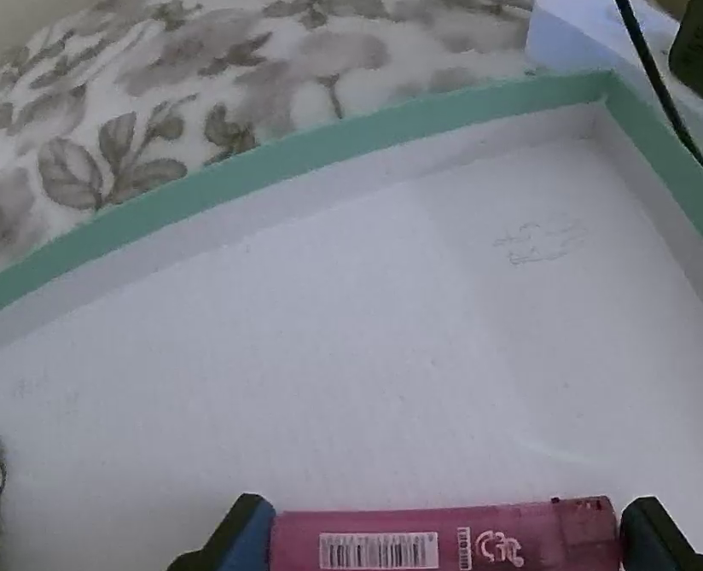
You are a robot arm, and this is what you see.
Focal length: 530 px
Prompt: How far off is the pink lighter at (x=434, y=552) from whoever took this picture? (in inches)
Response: 3.9 in

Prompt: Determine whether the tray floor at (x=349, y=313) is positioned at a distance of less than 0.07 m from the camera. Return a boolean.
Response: false

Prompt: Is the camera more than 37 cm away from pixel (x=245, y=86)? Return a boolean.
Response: false

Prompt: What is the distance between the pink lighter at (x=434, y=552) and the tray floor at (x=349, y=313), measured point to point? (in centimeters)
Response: 7.1 cm

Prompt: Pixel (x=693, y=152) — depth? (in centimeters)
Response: 13.2 cm

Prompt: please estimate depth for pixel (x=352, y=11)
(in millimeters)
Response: 234 mm

